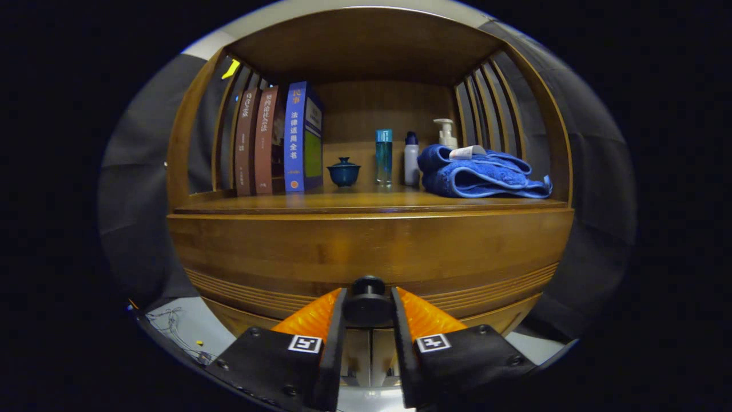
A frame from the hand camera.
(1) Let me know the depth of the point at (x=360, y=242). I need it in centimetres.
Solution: 13.6 cm
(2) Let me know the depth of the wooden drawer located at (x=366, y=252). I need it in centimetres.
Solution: 13.8 cm
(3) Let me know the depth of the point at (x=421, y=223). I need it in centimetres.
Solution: 13.4 cm
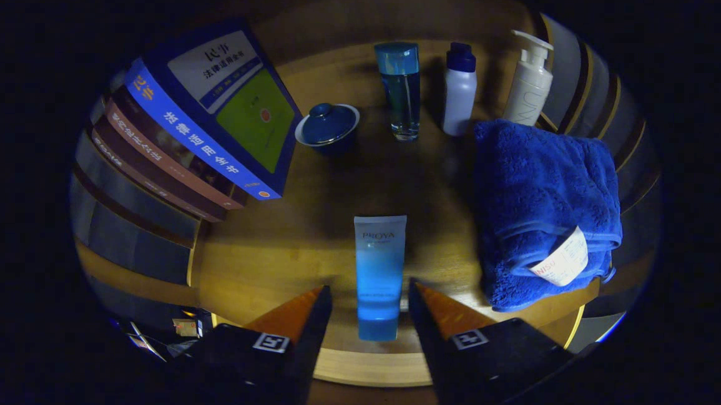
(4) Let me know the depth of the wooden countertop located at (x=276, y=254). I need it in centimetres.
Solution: 20.3 cm
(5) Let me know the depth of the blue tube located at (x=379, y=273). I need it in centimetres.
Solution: 15.4 cm
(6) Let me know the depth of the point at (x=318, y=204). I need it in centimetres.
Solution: 22.1 cm
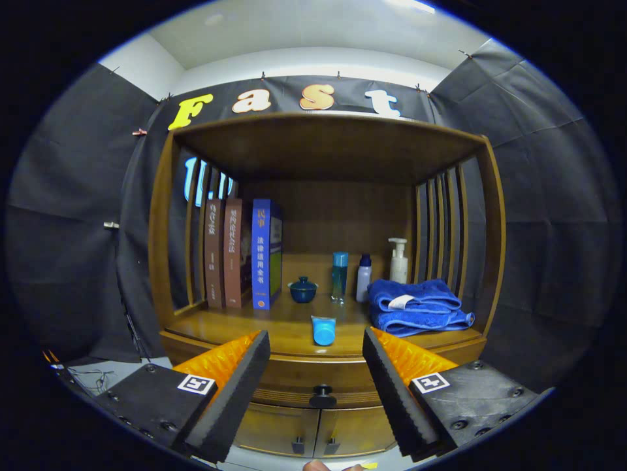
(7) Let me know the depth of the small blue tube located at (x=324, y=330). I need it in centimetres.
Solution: 28.8 cm
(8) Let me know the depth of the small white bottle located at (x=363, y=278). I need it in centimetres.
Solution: 49.5 cm
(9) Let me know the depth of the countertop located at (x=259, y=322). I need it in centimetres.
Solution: 35.2 cm
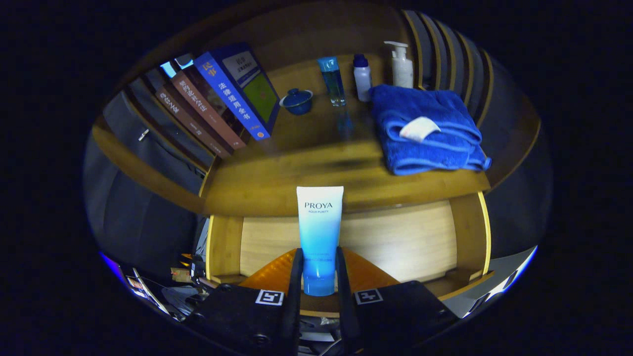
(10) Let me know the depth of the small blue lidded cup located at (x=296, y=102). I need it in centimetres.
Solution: 28.7 cm
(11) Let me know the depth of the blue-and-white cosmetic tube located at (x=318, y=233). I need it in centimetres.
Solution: 14.3 cm
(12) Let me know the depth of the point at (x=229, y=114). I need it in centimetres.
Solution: 26.6 cm
